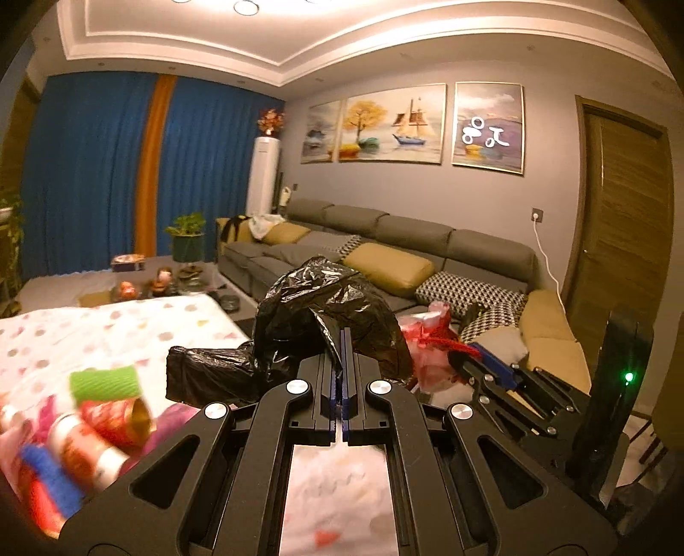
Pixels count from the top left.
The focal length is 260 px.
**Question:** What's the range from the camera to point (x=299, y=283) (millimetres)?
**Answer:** 143 mm

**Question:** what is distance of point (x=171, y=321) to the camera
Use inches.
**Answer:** 18.8 in

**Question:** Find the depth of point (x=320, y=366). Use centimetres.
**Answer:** 10.0 cm

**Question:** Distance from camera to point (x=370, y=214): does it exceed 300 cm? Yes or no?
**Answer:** no

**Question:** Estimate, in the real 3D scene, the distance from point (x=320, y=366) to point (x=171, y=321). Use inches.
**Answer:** 20.7 in

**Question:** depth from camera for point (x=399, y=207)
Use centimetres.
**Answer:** 221.1 cm

